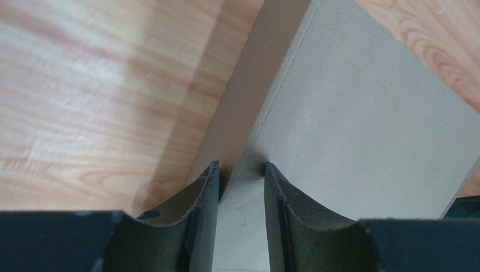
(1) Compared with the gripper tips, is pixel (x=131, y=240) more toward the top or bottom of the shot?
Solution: Bottom
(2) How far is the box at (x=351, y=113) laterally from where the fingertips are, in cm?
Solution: Right by 7.1 cm
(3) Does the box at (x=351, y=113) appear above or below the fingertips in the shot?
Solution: Above
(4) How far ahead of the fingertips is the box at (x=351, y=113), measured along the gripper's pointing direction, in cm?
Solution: 3.3 cm
